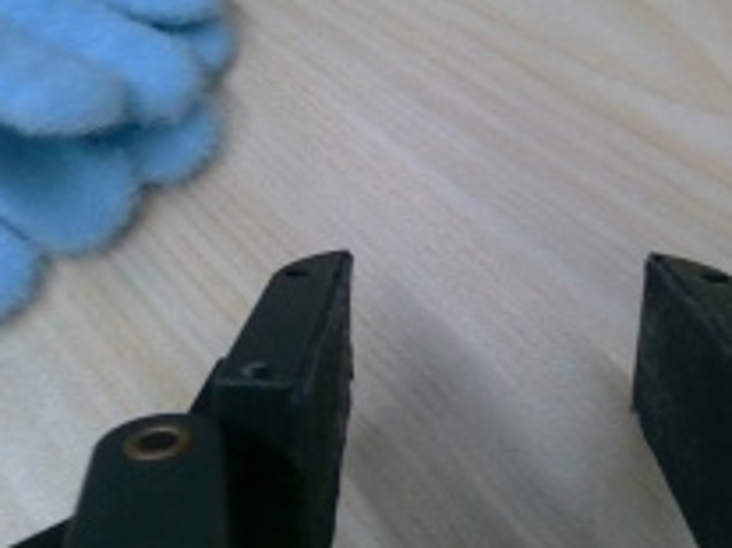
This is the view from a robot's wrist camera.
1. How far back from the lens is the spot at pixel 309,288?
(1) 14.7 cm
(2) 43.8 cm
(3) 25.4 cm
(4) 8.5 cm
(4)
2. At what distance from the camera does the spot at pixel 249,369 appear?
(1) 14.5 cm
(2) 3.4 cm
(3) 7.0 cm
(3)
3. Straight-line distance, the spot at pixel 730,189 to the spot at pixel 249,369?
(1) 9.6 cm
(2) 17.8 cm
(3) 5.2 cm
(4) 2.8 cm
(1)
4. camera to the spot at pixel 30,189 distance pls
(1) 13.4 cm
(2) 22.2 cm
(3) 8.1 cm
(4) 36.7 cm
(1)
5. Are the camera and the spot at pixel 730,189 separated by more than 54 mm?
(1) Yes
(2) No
(1)
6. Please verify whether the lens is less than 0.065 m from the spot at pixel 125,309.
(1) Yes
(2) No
(2)
